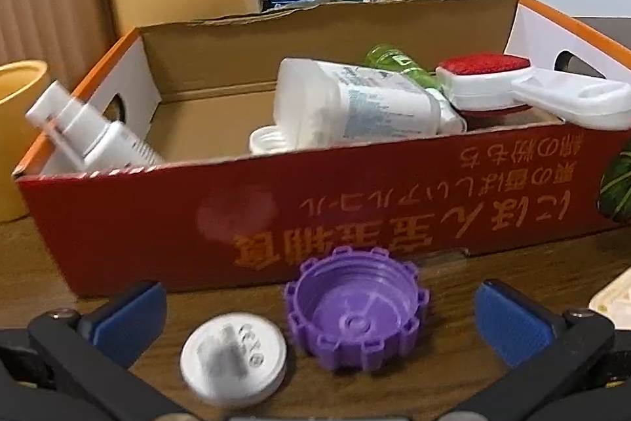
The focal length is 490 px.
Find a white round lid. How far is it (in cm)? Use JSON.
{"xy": [236, 356], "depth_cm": 17.0}
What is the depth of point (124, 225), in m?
0.184
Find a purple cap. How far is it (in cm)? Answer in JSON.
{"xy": [357, 308], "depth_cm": 18.5}
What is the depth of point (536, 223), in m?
0.211
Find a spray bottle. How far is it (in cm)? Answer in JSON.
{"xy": [87, 133], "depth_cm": 20.8}
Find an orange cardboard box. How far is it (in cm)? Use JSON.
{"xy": [363, 211], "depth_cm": 19.3}
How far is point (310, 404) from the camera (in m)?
0.161
